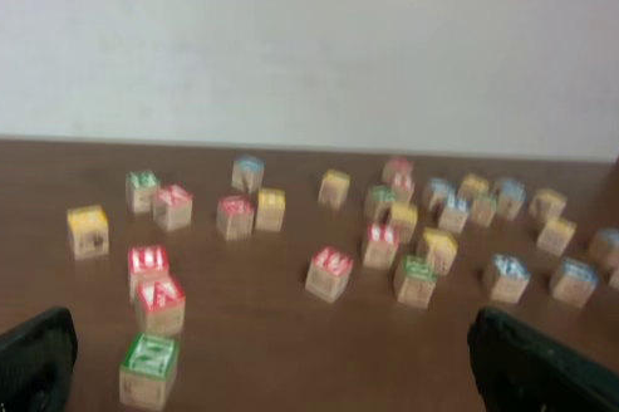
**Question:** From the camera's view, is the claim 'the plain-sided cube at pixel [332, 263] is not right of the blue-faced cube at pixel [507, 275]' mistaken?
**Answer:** No.

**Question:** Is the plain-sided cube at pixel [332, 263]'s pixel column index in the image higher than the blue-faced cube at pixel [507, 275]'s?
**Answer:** No.

